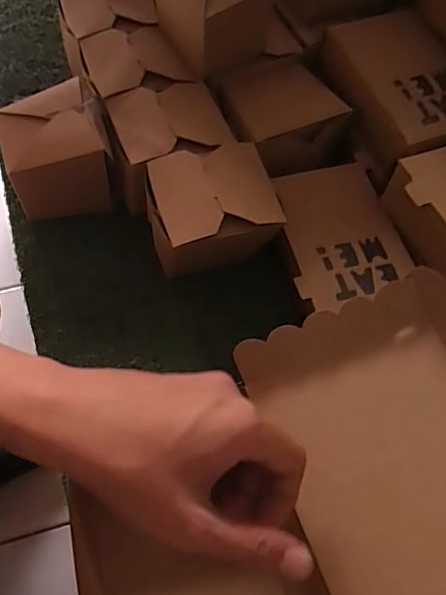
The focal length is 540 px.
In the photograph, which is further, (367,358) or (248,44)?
(248,44)

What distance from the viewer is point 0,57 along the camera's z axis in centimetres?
58.4

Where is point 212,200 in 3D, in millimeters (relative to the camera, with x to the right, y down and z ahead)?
(-13, -78, 427)

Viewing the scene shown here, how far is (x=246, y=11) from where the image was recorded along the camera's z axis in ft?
1.534

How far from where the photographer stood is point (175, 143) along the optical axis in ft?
1.460

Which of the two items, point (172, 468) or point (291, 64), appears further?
point (291, 64)

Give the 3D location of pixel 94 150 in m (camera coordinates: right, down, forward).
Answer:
(-0.106, -0.120, 0.417)

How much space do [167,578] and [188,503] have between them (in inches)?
5.27

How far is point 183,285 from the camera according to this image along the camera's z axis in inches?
18.95

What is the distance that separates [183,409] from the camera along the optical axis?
279mm

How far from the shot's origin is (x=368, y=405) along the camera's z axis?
0.358 metres

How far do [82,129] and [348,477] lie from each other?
1.038ft

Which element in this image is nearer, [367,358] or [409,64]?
[367,358]

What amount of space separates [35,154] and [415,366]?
0.315 m

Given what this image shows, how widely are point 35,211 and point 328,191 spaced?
0.264 m

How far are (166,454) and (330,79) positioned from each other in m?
0.383

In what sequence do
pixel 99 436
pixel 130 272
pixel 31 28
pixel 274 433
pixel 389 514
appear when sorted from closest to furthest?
pixel 99 436 → pixel 274 433 → pixel 389 514 → pixel 130 272 → pixel 31 28

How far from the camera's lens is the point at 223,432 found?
0.904ft

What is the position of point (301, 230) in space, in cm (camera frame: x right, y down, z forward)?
(6.1, -5.9, 47.7)

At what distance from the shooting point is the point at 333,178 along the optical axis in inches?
19.96

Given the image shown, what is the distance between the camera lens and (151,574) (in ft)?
1.193

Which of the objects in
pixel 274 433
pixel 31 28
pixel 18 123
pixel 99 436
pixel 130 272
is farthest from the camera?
pixel 31 28

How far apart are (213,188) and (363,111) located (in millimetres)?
170
